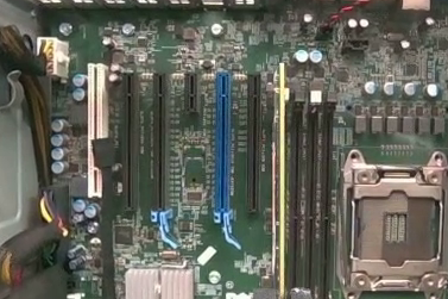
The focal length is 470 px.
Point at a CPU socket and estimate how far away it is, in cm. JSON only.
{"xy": [395, 207], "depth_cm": 31.2}
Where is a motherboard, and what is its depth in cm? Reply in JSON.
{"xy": [297, 150], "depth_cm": 31.1}
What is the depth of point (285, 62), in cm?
31.0
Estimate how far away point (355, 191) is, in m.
0.309
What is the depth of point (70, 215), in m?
0.312
